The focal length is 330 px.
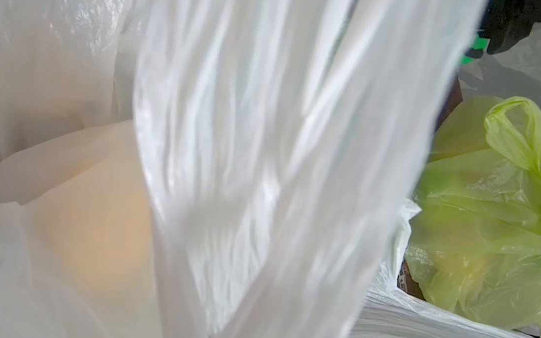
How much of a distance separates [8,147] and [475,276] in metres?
0.493

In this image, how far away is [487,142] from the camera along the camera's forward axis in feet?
1.288

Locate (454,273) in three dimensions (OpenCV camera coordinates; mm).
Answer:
(214, 119, 457)

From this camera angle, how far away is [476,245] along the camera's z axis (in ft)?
1.411

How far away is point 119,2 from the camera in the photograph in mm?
163

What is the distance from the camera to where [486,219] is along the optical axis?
427mm

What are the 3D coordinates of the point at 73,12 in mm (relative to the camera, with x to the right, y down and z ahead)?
(-99, -74, 151)

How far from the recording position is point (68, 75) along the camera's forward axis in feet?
0.537

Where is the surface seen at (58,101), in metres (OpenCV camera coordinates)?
(-0.121, -0.036, 0.170)

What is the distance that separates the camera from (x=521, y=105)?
13.98 inches

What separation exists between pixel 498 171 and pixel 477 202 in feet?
0.124

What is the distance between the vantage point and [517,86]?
645 mm

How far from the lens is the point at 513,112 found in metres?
0.364

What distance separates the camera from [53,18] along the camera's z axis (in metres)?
0.148
